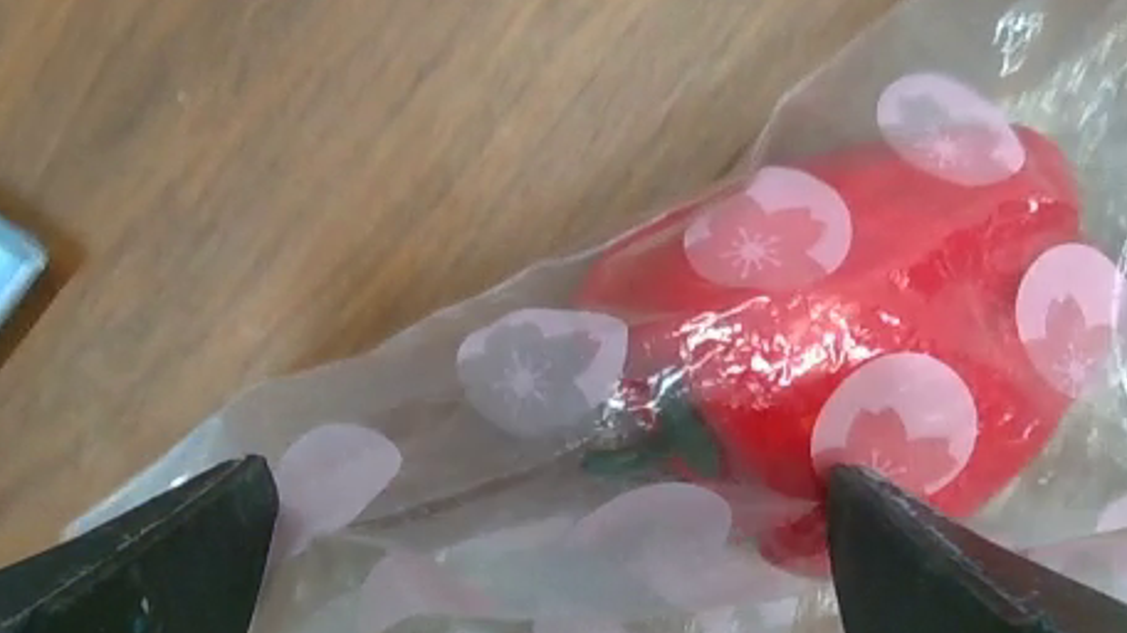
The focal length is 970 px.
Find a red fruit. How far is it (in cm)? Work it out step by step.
Location: (821, 307)
Edges: (787, 169), (975, 505)
Size in pixels = √((975 − 787)² + (505 − 169)²) = 385 px
Real size ≈ 6.2 cm
Distance from the camera = focal length × real size / size in pixels = 970 × 6.2 / 385 = 15.6 cm
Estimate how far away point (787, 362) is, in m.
0.14
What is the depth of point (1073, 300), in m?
0.16
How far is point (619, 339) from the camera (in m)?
0.15
